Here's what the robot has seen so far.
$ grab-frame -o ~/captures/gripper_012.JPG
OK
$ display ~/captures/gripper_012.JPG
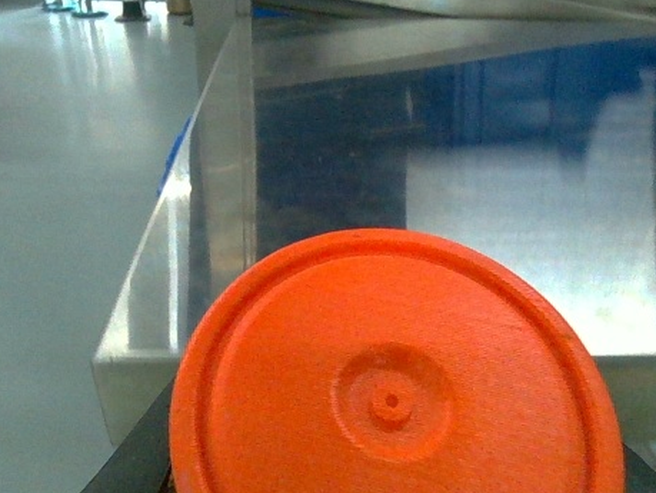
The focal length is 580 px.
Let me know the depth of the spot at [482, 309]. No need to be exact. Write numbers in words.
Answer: Seven centimetres.
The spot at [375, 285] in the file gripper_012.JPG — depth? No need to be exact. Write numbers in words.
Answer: Seven centimetres.
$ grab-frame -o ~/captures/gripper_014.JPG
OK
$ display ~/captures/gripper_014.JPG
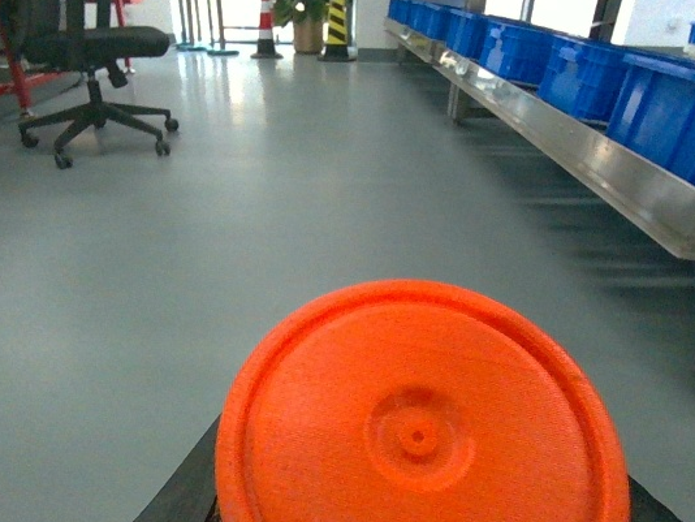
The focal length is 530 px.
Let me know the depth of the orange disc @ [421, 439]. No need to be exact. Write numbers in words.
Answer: Six centimetres.
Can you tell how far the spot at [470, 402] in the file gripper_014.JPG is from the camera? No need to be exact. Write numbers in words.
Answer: Six centimetres.
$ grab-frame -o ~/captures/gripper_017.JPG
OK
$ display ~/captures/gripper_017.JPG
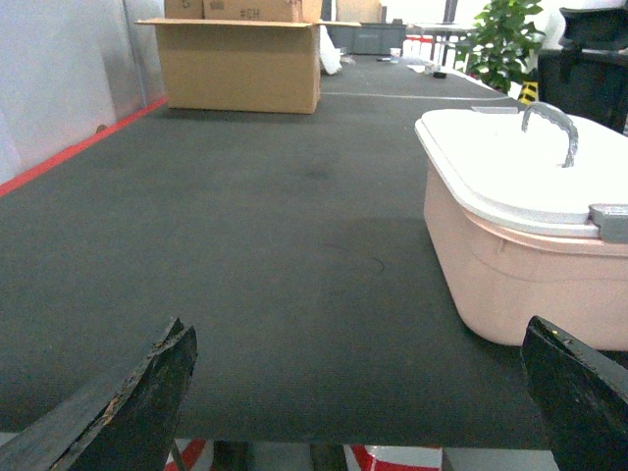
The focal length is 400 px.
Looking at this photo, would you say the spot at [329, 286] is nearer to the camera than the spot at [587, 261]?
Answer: No.
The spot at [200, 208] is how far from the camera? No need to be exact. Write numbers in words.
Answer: Sixty-four centimetres.
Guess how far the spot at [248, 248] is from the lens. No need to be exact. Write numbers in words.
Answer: Fifty-four centimetres.
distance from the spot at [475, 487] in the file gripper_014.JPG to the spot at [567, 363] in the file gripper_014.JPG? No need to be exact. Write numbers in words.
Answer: Two centimetres.
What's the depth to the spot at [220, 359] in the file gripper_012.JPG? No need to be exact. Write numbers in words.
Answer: Seven centimetres.
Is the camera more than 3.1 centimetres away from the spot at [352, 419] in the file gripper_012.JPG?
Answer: Yes.
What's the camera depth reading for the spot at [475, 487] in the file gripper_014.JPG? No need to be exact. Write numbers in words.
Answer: Six centimetres.
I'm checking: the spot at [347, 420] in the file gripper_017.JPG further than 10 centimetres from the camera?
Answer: Yes.
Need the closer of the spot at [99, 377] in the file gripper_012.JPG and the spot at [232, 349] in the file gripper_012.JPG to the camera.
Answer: The spot at [232, 349] in the file gripper_012.JPG.
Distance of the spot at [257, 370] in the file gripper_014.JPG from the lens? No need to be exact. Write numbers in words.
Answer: Seven centimetres.
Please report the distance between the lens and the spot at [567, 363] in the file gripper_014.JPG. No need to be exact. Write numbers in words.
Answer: Seven centimetres.
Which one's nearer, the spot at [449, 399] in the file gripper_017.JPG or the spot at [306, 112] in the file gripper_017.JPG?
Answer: The spot at [449, 399] in the file gripper_017.JPG.
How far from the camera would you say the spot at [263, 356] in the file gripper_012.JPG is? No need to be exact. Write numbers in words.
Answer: Seven centimetres.
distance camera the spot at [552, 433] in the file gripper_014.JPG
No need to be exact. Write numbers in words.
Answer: Six centimetres.
